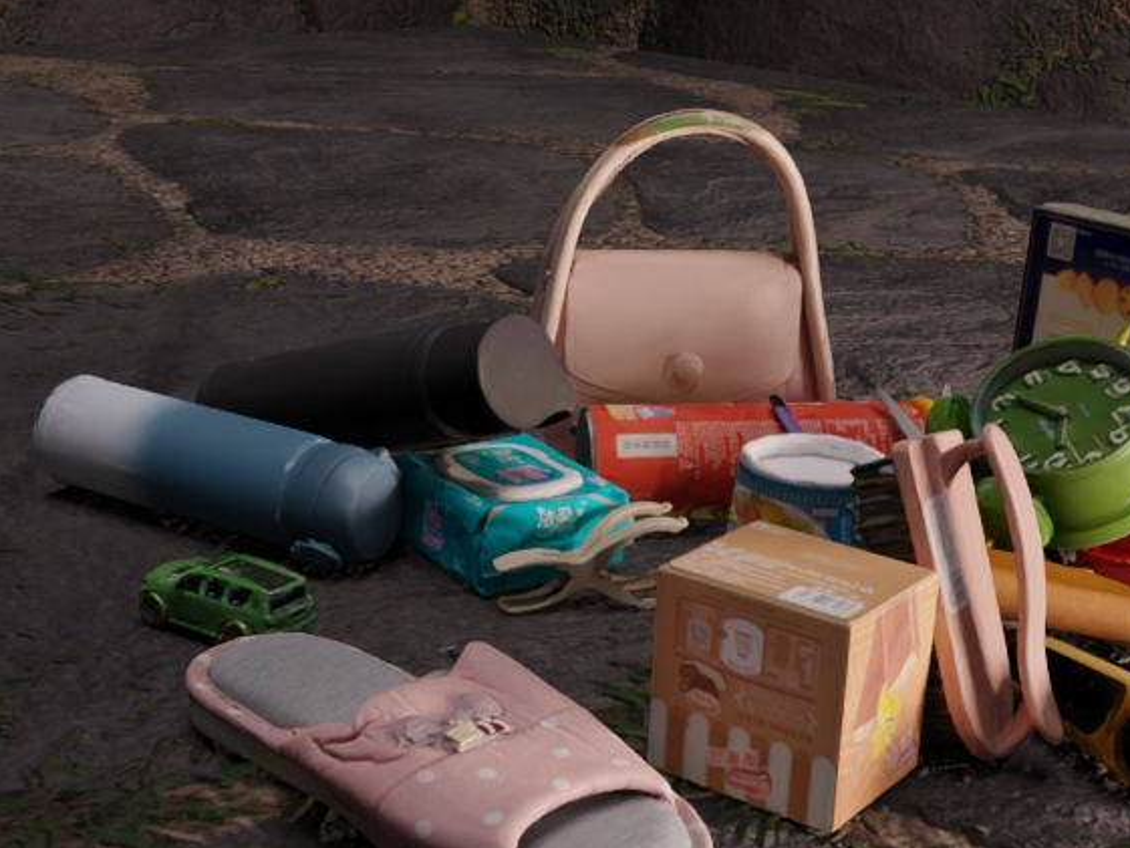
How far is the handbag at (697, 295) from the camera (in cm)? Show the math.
Opposite edges: (534, 304), (826, 304)
Real span parallel to the image plane ≈ 17.4 cm
Span in pixels = 826 - 534 = 292 px
Focal length ≈ 1850 px
Distance from the camera = focal length · real span / span in pixels = 1850 · 17.4 / 292 = 110.2 cm
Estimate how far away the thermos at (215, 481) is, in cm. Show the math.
Opposite edges: (31, 428), (400, 523)
Real span parallel to the image plane ≈ 20.7 cm
Span in pixels = √((400 - 31)² + (523 - 428)²) = 381 px
Distance from the camera = focal length · real span / span in pixels = 1850 · 20.7 / 381 = 100.5 cm
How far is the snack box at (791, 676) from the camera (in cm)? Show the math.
Opposite edges: (793, 530), (793, 821)
Real span parallel to the image plane ≈ 12.3 cm
Span in pixels = 821 - 530 = 291 px
Distance from the camera = focal length · real span / span in pixels = 1850 · 12.3 / 291 = 78.2 cm
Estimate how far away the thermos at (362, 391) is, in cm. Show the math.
Opposite edges: (200, 403), (554, 345)
Real span parallel to the image plane ≈ 19.9 cm
Span in pixels = √((554 - 200)² + (403 - 345)²) = 359 px
Distance from the camera = focal length · real span / span in pixels = 1850 · 19.9 / 359 = 102.5 cm
